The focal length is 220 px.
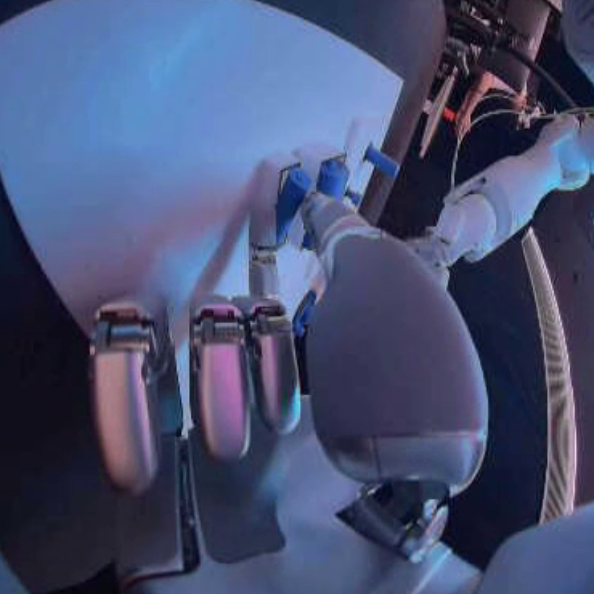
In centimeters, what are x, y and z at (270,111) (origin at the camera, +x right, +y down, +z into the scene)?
(-1.4, -8.0, 9.7)

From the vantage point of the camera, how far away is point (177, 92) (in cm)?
5.6

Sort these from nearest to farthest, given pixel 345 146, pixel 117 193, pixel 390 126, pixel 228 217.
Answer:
1. pixel 117 193
2. pixel 228 217
3. pixel 345 146
4. pixel 390 126

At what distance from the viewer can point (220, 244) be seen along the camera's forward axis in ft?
0.413

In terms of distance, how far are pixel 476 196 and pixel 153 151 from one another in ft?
1.456

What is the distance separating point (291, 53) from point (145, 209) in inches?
3.76

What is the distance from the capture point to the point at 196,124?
70 mm

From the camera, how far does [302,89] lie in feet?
0.344

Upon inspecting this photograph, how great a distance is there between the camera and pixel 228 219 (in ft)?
0.394

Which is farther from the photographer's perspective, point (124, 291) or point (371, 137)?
point (371, 137)

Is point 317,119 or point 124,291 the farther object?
point 317,119

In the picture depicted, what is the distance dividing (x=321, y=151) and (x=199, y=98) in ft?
0.301

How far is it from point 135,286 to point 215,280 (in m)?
0.059

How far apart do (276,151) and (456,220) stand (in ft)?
1.118

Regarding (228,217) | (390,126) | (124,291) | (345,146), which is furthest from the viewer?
(390,126)

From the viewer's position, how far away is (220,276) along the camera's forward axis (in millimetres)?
143

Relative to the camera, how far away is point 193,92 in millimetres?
60

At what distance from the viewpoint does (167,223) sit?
85 mm

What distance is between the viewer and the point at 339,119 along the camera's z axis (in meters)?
0.155

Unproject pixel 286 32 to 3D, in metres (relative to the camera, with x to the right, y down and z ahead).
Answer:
(-0.005, -0.103, 0.073)

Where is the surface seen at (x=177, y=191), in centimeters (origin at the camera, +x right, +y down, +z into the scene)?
(-5.2, -3.6, 8.0)

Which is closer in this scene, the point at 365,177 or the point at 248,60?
the point at 248,60

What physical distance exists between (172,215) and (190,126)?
3.3cm
